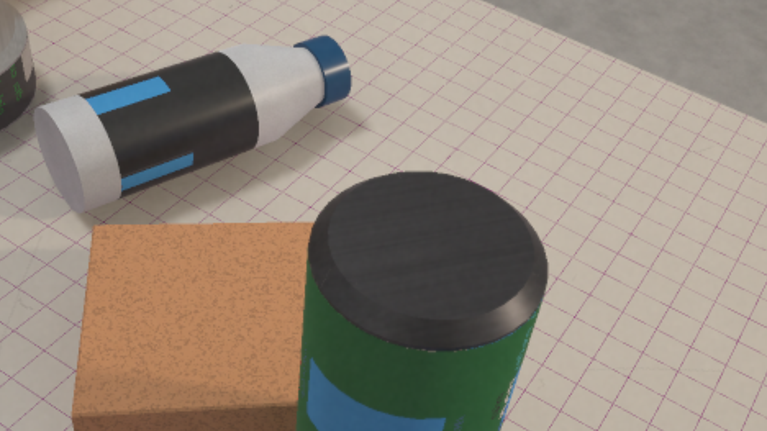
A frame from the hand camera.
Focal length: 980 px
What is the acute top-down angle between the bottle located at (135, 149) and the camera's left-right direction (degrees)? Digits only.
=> 37
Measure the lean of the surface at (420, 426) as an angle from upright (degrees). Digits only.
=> 0
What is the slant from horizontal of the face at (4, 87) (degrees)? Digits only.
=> 90
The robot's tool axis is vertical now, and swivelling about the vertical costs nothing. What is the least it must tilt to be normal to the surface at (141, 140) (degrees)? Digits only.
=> 55
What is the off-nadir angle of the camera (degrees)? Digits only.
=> 46
